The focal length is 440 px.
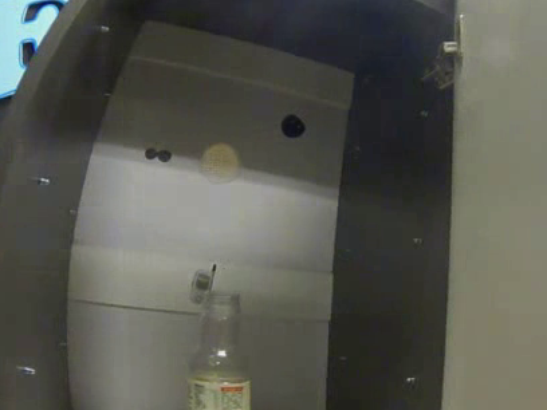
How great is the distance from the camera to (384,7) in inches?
17.60

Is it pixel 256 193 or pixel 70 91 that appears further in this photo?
pixel 256 193

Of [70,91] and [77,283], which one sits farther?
[77,283]

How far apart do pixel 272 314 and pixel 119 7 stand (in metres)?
0.50

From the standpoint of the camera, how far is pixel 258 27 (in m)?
0.56

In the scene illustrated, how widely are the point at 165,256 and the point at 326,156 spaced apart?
28.6 cm

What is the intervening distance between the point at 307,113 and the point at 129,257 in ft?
1.14

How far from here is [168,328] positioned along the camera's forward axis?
54.2 cm

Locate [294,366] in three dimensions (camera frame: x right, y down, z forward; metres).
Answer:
(0.018, 0.255, 0.568)

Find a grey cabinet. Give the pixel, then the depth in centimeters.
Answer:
(211,158), 59.6 centimeters

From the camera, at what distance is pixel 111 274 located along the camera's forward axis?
0.54 meters

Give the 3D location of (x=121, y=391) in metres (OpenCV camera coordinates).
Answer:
(-0.225, 0.265, 0.505)

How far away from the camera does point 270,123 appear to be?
62.7 cm

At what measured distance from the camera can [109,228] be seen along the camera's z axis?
543 millimetres

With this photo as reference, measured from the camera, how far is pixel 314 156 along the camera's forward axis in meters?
0.64

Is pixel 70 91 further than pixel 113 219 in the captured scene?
No

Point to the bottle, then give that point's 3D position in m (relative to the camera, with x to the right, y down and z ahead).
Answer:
(220, 398), at (-0.065, 0.210, 0.387)

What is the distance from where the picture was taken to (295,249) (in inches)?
23.74

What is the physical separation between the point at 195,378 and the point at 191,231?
0.23m
